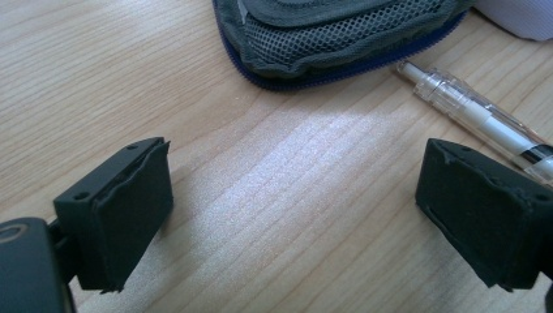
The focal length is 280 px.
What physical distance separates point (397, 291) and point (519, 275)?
0.115ft

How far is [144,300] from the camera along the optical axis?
0.280 ft

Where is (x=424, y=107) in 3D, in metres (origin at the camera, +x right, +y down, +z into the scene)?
(0.060, -0.020, 0.115)

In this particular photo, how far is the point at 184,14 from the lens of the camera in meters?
0.13

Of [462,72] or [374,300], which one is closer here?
[374,300]

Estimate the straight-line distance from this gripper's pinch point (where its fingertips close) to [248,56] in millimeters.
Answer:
47

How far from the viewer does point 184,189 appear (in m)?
0.10

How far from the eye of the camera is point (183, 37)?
0.422 ft

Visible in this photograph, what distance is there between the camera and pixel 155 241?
0.09m

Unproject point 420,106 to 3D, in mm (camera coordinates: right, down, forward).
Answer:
(59, -21, 115)

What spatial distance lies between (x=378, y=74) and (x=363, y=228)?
0.07 m

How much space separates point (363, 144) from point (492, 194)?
0.05 m

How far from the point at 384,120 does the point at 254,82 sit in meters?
0.06

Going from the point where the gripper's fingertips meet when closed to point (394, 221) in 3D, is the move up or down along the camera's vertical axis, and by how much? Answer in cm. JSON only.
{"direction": "down", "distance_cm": 2.0}

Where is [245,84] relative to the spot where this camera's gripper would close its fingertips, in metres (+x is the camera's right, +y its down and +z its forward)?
(-0.023, -0.032, 0.007)

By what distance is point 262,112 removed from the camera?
0.371 ft

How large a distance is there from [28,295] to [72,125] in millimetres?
84

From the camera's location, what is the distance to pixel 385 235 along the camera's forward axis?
94 mm

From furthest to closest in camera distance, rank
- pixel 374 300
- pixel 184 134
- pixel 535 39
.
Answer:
pixel 535 39 → pixel 184 134 → pixel 374 300

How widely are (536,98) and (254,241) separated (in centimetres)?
13.0

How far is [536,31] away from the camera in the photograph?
0.13 metres

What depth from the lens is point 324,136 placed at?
109mm

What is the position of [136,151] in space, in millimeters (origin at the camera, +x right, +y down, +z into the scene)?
(-38, -1, 77)

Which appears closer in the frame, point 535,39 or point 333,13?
point 333,13

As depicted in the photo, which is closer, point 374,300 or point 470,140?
point 374,300

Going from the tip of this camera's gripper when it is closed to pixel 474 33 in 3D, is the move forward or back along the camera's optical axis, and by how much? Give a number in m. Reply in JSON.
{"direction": "forward", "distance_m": 0.021}

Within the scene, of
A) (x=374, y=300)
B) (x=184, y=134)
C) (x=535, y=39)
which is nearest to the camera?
(x=374, y=300)
